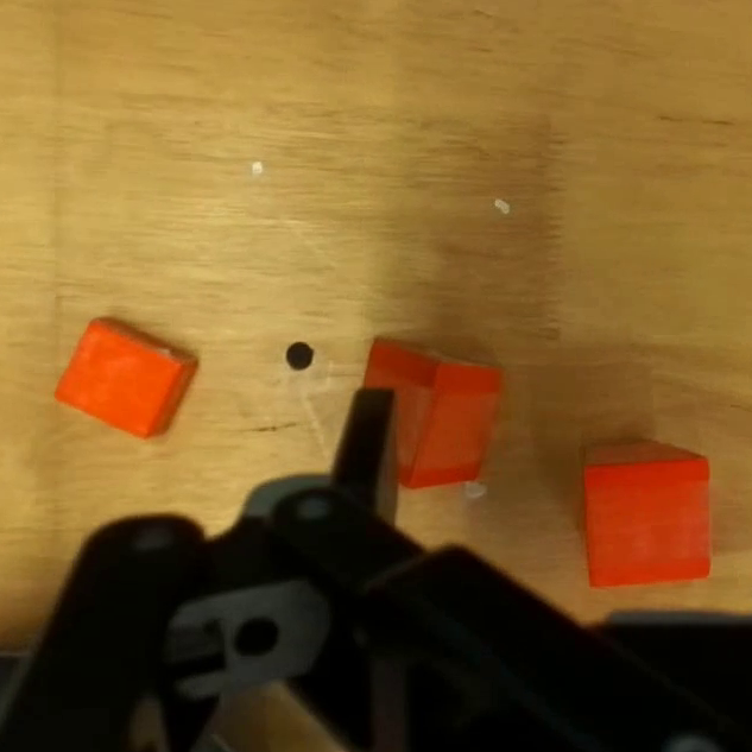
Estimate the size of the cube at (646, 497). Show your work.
Physical size ≈ 4.5 cm
Edges: (645, 441), (650, 582)
Apparent size = sqrt((650 - 645)^2 + (582 - 441)^2) = 141 px
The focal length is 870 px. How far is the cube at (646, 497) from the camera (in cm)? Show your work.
Distance from the camera = focal length * physical size / apparent size = 870 * 4.5 / 141 = 27.8 cm
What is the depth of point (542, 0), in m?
0.295
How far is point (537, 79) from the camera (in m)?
0.296
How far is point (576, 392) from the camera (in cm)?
30.5
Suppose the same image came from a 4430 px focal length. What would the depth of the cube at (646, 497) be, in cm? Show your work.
Distance from the camera = focal length * physical size / apparent size = 4430 * 4.5 / 141 = 141.4 cm
